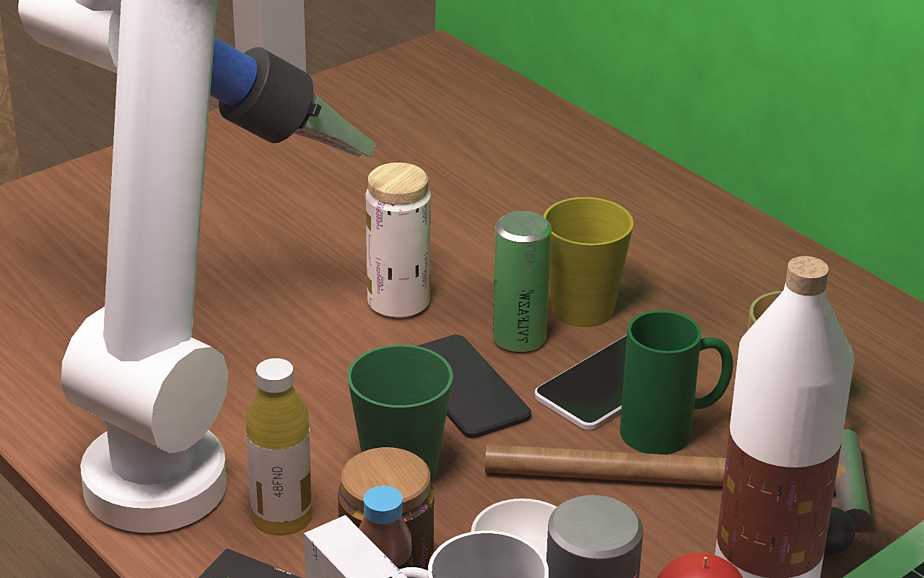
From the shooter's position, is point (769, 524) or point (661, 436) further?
point (661, 436)

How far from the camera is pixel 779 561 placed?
1.549 meters

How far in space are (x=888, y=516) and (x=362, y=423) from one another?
0.465 metres

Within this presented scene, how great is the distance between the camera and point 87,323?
1622 millimetres

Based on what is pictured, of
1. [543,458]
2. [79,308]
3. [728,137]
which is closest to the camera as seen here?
[543,458]

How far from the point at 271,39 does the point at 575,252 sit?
5.155 feet

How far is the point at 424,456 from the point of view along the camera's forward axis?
168.1 cm

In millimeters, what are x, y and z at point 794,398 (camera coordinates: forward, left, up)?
(1458, -250, -82)

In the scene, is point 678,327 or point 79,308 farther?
point 79,308

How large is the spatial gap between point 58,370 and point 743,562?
68.8cm

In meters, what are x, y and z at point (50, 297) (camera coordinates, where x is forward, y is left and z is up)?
(1.946, 0.413, -0.008)

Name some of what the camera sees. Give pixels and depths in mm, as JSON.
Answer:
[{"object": "jar", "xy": [398, 240], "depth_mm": 1865}, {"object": "phone", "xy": [477, 391], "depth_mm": 1813}]

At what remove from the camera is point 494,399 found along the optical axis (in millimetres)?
1802

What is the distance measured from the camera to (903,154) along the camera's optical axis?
1.911 m

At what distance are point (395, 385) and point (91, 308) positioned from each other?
1.247 feet

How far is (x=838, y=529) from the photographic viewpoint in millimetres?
1619

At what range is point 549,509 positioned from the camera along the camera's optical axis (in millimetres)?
1646

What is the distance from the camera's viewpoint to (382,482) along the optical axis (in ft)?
5.104
